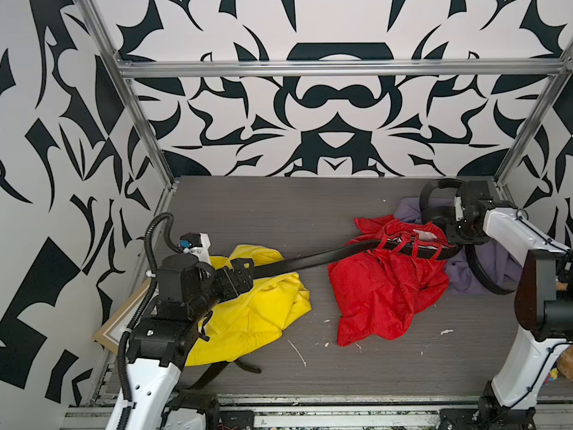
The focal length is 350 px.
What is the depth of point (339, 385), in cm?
81.5
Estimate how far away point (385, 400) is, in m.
0.814
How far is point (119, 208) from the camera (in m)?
0.988
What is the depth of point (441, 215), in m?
0.923
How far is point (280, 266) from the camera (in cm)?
88.5
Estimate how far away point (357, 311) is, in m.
0.848
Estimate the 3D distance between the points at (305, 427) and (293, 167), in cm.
78.9
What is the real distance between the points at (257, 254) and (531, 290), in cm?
63.8
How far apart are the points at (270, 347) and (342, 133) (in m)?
0.662
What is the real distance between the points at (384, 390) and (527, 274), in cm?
44.0
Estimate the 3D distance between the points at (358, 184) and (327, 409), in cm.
72.7
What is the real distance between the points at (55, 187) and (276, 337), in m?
0.589
